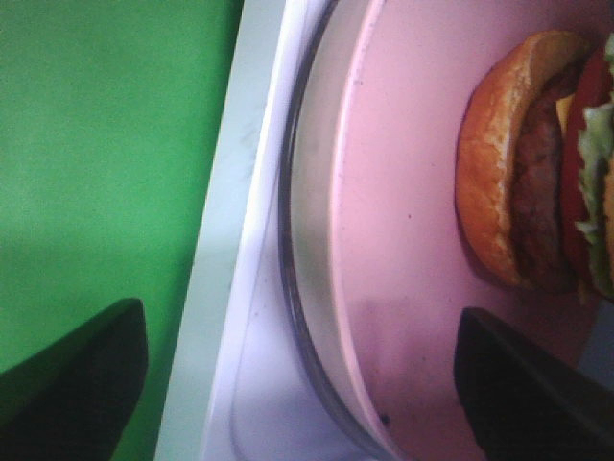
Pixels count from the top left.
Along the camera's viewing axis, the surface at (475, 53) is one hundred ninety-seven millimetres out.
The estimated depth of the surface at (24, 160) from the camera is one hundred forty-two millimetres.
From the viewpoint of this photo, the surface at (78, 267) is one hundred fifty-four millimetres away.
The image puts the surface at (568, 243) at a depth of one hundred sixty-nine millimetres.
